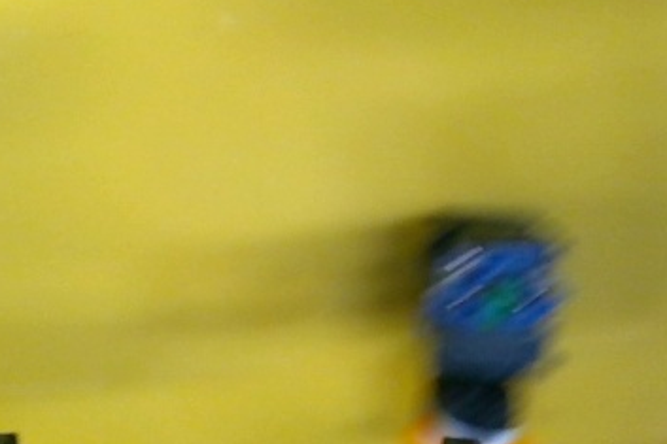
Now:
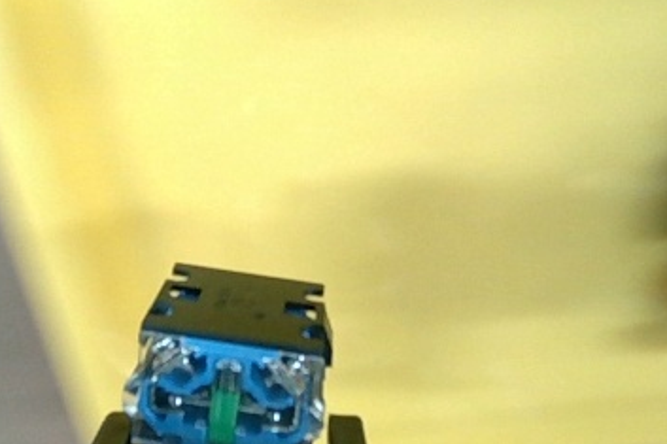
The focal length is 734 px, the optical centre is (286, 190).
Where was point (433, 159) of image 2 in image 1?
[143, 270]
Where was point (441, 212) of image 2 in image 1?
[157, 318]
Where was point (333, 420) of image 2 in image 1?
on the gripper
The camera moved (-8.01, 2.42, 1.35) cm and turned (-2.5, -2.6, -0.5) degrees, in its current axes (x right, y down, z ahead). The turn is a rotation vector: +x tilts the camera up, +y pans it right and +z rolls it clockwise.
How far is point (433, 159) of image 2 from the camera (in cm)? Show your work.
Same point in image 1: (143, 270)
Lens distortion: small
Corrected for the turn = (143, 270) rotated by (2.5, 2.6, 0.5) degrees = (177, 236)
Parallax in x = 177 - 433 = -256 px
Pixels from centre = 177 - 286 = -109 px
Depth = (focal length * move right - pixels from centre * move ahead) / parallax = (734 * (-8.01) - (-109) * 1.35) / (-256) = (-5879.34 - (-147.15)) / (-256) = -5732.19 / (-256) = 22.4 cm
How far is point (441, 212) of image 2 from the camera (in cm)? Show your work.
Same point in image 1: (157, 318)
Lens distortion: small
Corrected for the turn = (157, 318) rotated by (2.5, 2.6, 0.5) degrees = (191, 283)
Parallax in x = 191 - 441 = -250 px
Pixels from centre = 191 - 286 = -95 px
Depth = (focal length * move right - pixels from centre * move ahead) / parallax = (734 * (-8.01) - (-95) * 1.35) / (-250) = (-5879.34 - (-128.25)) / (-250) = -5751.09 / (-250) = 23.0 cm
